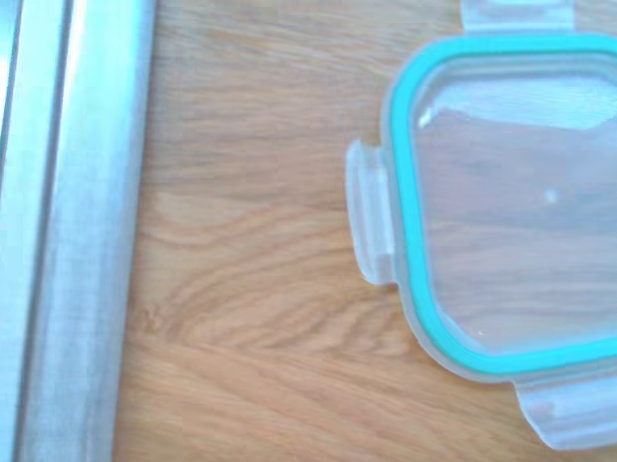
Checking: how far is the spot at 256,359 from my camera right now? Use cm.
around 21.1 centimetres

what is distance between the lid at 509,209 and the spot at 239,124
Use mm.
around 111 millimetres

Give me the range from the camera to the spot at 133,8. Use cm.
around 20.9 centimetres

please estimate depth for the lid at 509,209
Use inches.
around 9.3 inches

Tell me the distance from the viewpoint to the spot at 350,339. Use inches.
around 8.6 inches

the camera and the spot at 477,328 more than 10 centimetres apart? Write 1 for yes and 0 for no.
1

